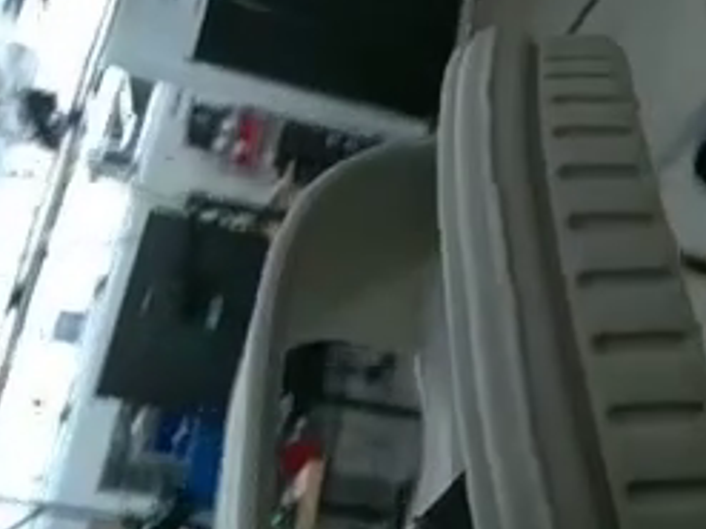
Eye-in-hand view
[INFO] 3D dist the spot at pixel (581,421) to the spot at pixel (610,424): 0.1 inches.
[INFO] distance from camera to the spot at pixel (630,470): 2.8 inches.
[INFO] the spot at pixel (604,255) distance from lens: 3.3 inches.
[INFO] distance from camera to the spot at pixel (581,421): 2.9 inches.
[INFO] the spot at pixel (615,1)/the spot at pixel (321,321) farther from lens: The spot at pixel (615,1).
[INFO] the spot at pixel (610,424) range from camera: 2.9 inches.
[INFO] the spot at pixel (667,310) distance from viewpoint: 3.1 inches.
